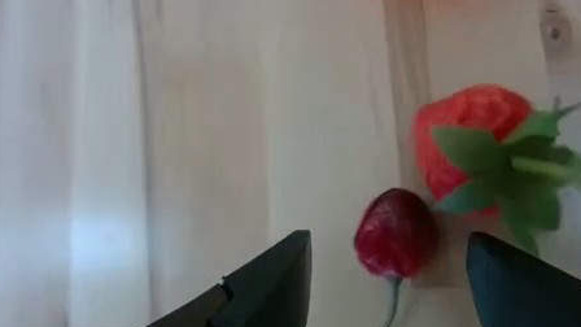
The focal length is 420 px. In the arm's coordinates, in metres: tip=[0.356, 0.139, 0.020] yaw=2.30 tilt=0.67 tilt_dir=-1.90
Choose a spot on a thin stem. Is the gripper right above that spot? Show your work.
Thin stem: pixel (393, 304)
Where the gripper would land: (391, 248)
Gap right in the image ≈ -0.004 m
Gap up in the image ≈ -0.015 m
Image right, in the arm's axes = (cos(yaw), sin(yaw)) = (cos(2.30), sin(2.30)) = (-0.666, 0.746)
Image up, in the arm's axes = (-sin(yaw), cos(yaw)) = (-0.746, -0.666)
Move = gap right × image right + gap up × image up = -0.004 × (-0.666, 0.746) + (-0.015) × (-0.746, -0.666) = (0.014, 0.007) m
New position = tip + move = (0.356, 0.139) + (0.014, 0.007) = (0.370, 0.146) m
Distance to move = √(0.014² + 0.007²) = 0.016 m
Lined up (within 0.02 m)? 0.016 < 0.02, so yes
